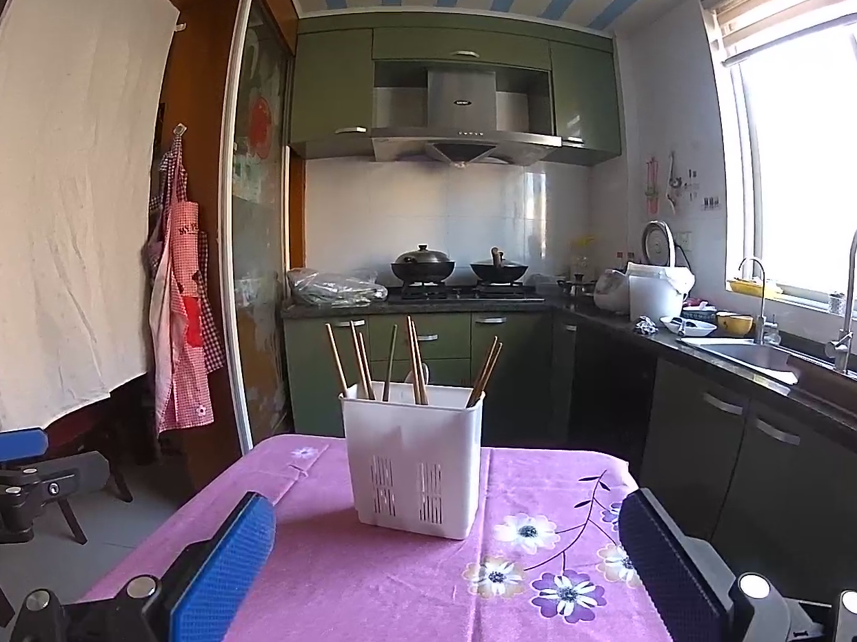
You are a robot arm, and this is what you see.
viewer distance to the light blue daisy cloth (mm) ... No light blue daisy cloth visible.
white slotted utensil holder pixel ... (415, 464)
